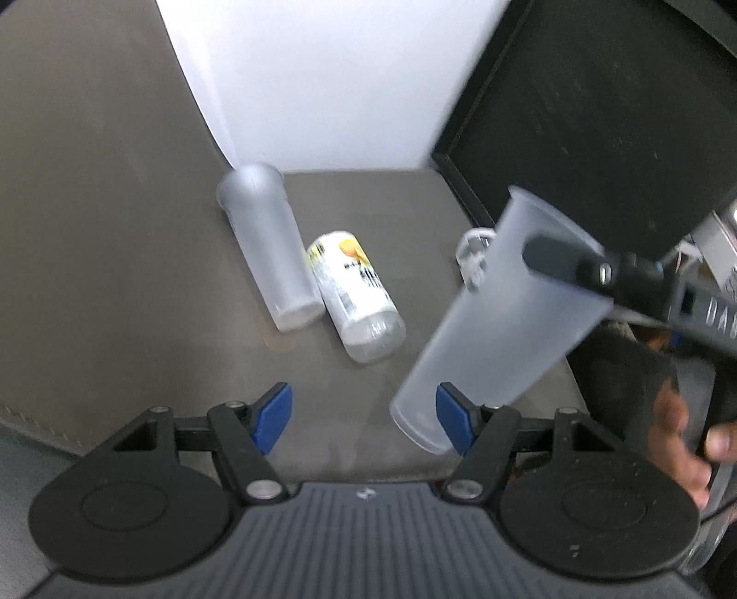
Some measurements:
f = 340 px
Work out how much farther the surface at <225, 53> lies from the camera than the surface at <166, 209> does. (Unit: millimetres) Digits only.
52

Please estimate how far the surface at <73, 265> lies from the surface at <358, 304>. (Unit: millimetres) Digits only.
230

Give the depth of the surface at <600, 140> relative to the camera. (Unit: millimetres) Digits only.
275

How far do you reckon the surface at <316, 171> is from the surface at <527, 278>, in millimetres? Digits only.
400

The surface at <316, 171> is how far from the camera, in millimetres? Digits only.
473

